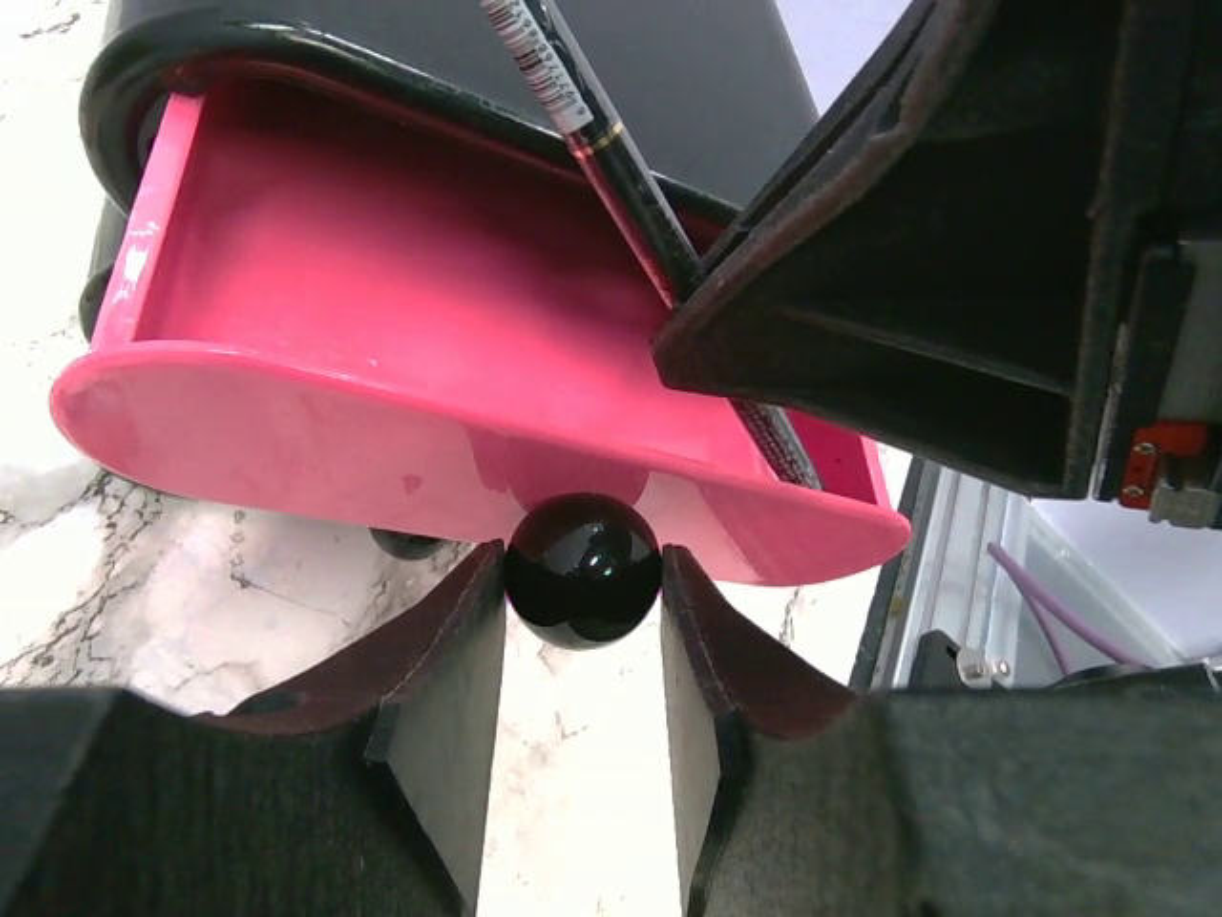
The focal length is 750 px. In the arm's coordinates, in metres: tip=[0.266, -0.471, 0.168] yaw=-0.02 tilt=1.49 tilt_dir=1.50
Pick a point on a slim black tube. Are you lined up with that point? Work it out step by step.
Slim black tube: pixel (531, 29)
Where the gripper would land, going straight down: (583, 562)
Error right in the picture ≈ -0.046 m
Error up in the picture ≈ 0.049 m
Picture right, in the arm's axes = (cos(yaw), sin(yaw)) = (cos(-0.02), sin(-0.02)) = (1.000, -0.020)
Picture up, in the arm's axes = (-sin(yaw), cos(yaw)) = (0.020, 1.000)
Move = error right × picture right + error up × picture up = -0.046 × (1.000, -0.020) + 0.049 × (0.020, 1.000) = (-0.045, 0.050) m
Target = tip + move = (0.266, -0.471) + (-0.045, 0.050) = (0.221, -0.421) m
Length of the move = √((-0.045)² + 0.050²) = 0.067 m
Lined up (within 0.02 m)? 0.067 ≥ 0.02, so no
